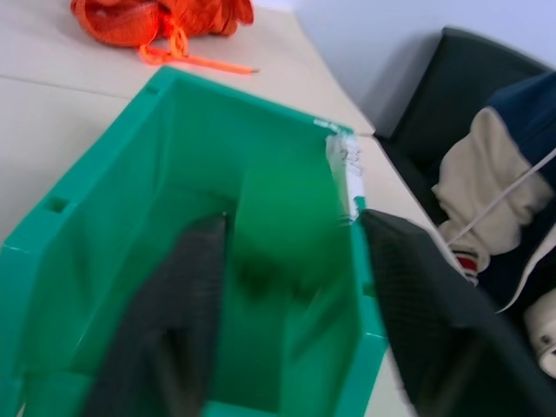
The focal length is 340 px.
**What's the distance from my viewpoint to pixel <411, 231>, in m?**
0.078 m

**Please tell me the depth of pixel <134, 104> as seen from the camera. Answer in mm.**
170 mm

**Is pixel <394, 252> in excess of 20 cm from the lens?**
No

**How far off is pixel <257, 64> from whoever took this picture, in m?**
0.465 m

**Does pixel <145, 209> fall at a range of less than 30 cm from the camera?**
Yes

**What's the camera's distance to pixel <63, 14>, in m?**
0.394 m

